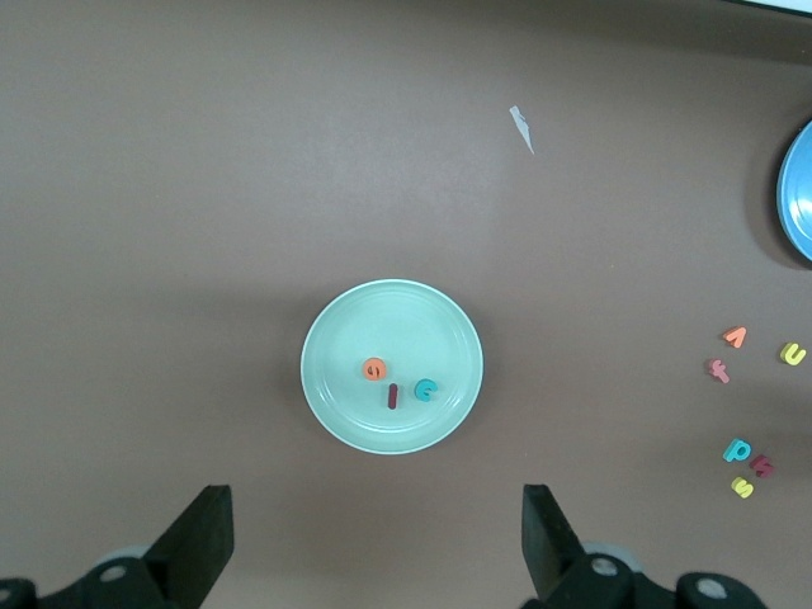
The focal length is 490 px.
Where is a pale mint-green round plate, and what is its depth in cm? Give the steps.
Location: (401, 322)
Edge pixels: (301, 366), (482, 366)
Size in the image = 482 − 301 = 181 px
True size ≈ 19.8 cm
Distance from the camera = focal length × true size ÷ size in the image = 490 × 19.8 ÷ 181 = 53.6 cm
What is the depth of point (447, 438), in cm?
58.0
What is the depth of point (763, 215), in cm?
56.9
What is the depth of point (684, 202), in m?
0.559
